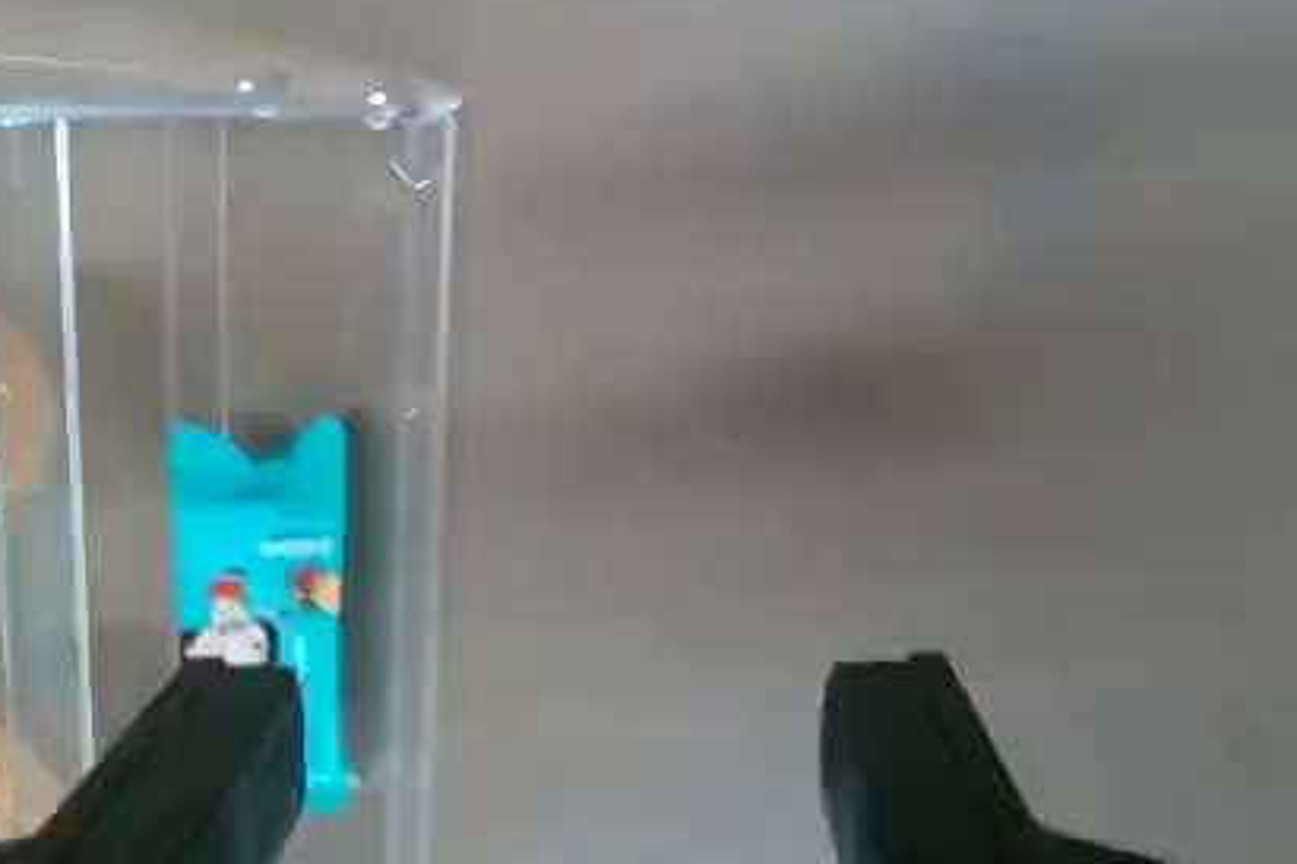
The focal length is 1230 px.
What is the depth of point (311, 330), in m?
0.377
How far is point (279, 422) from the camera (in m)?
0.387
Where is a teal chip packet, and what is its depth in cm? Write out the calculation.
Pixel: (264, 520)
Edges: (174, 616), (345, 613)
Size in the image = √((345 - 174)² + (616 - 613)²) = 171 px
Actual size ≈ 4.9 cm
Depth = focal length · actual size / size in the image = 1230 · 4.9 / 171 = 35.2 cm
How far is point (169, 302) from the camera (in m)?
0.384
